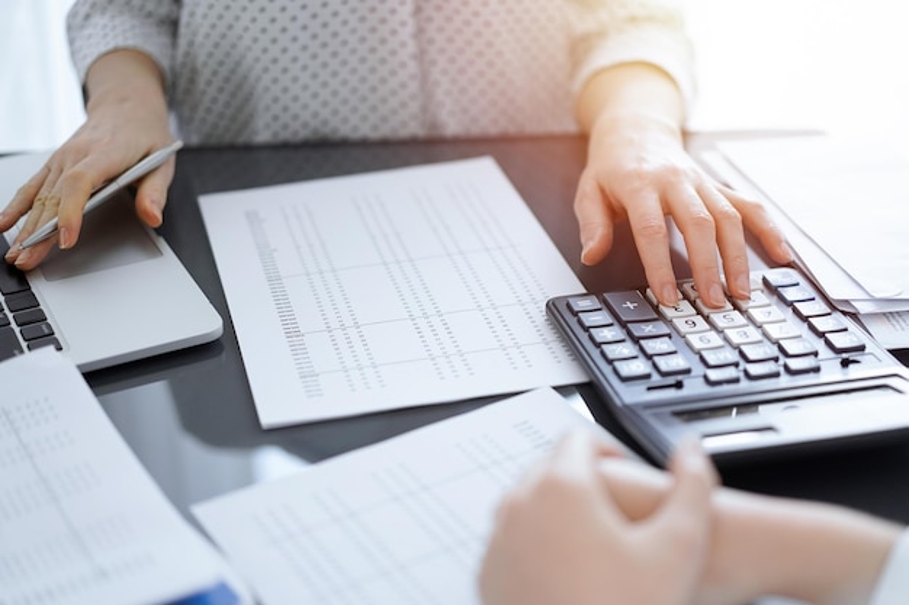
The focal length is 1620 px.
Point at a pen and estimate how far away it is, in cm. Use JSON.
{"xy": [109, 189], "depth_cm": 101.2}
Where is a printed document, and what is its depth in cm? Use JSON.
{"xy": [388, 289], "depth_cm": 97.4}
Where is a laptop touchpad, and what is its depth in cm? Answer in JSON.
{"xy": [103, 243], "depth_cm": 101.3}
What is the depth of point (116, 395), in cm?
88.4
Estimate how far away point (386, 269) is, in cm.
99.7
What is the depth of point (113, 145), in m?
1.04
